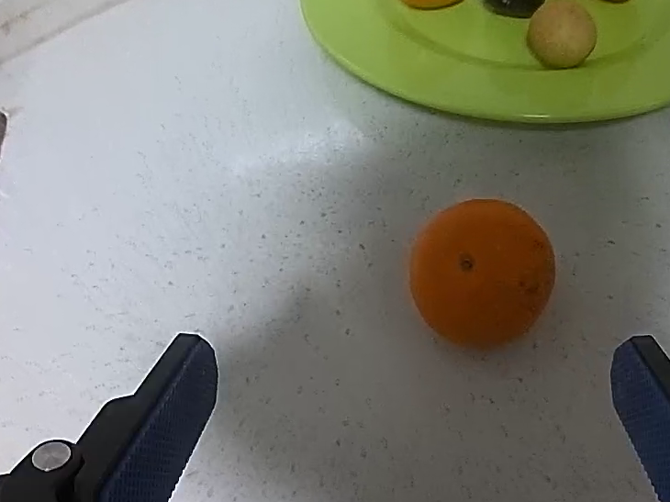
Is the loose orange located at x=481, y=272 less than 2 cm wide from edge to edge? no
Toward which side of the image, left or right, must the loose orange located at x=481, y=272 move to be horizontally centred? left
